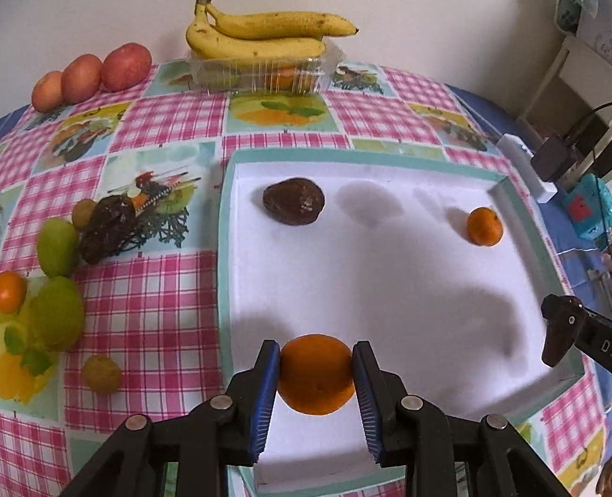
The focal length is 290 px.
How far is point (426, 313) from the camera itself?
182mm

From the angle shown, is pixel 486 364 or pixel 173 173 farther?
pixel 173 173

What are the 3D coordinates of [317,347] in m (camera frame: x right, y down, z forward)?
(0.005, 0.040, 0.112)

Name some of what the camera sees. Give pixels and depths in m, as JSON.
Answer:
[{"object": "small orange", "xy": [486, 226], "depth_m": 0.205}, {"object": "dark avocado", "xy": [294, 201], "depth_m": 0.183}]

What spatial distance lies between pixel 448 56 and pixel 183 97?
45.0 centimetres

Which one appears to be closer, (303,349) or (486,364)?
(303,349)

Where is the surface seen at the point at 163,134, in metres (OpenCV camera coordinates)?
(-0.137, -0.113, 0.239)

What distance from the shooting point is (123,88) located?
29.2 cm

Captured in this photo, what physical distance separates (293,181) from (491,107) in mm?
517

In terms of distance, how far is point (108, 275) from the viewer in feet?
0.547

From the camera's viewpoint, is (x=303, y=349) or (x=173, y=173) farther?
(x=173, y=173)

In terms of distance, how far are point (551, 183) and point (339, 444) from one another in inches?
16.32

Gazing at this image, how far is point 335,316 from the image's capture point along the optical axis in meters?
0.173

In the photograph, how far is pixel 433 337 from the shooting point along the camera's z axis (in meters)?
0.173

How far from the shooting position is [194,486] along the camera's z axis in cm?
4.2

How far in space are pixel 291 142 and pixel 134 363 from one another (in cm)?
21.5

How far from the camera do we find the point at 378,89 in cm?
35.9

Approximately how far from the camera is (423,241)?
0.214 meters
